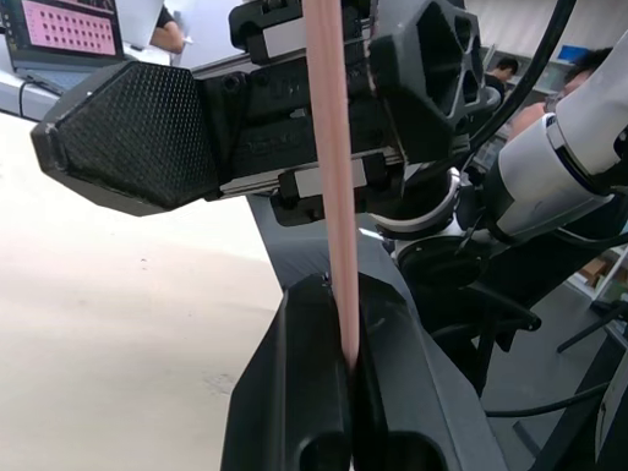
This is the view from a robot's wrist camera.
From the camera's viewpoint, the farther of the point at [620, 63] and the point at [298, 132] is the point at [620, 63].
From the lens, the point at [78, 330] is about 29.0 cm away.
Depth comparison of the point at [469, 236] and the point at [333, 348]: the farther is the point at [469, 236].
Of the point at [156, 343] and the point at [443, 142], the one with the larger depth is the point at [156, 343].
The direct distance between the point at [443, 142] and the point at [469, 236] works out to 24.9 cm.
